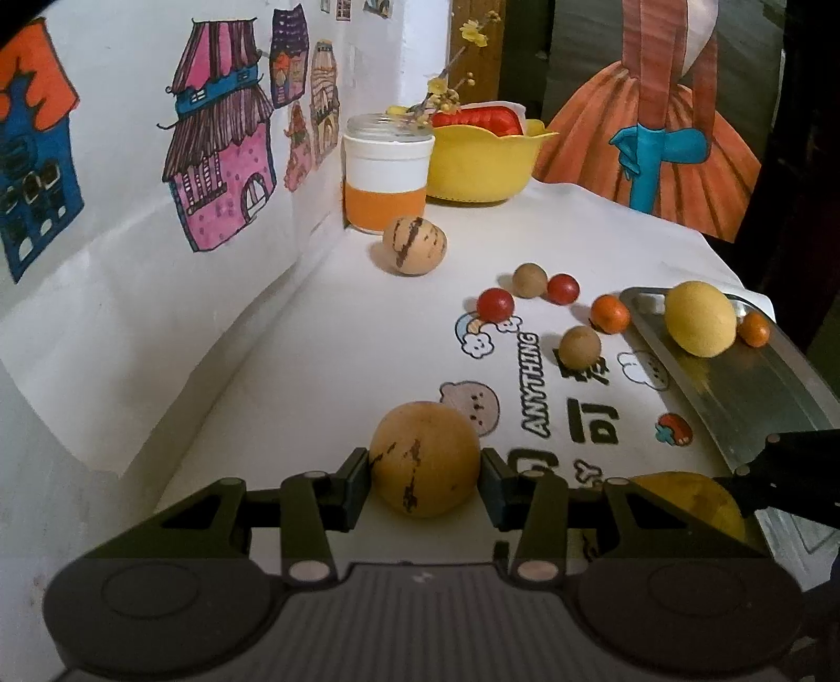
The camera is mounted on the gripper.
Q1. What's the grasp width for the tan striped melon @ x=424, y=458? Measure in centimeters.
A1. 4 centimeters

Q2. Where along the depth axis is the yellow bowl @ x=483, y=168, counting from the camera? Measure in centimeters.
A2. 37 centimeters

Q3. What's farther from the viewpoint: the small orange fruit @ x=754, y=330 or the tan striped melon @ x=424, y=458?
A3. the small orange fruit

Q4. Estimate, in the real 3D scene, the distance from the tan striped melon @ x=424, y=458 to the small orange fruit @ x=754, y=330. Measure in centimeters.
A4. 32 centimeters

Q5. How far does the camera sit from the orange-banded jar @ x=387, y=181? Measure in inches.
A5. 12 inches

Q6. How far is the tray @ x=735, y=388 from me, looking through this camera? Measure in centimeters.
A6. 22 centimeters

